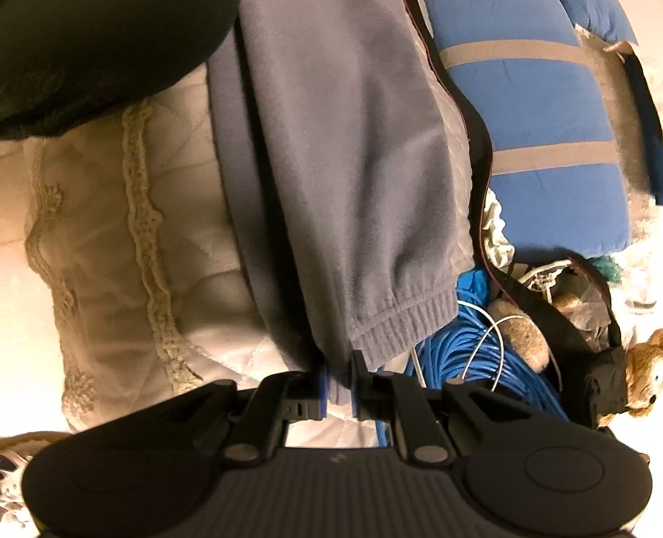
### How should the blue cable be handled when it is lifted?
Lift the whole coil together to avoid tangling.

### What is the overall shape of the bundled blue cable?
The blue cable is wound into a rounded coil of many loops.

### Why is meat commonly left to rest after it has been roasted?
Resting helps the meat retain its juices when it is carved.

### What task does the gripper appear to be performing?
Grasping a grey garment

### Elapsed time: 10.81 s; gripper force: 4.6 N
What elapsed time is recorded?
The recorded elapsed time is 10.81 s.

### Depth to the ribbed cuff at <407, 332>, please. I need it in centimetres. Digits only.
18.4

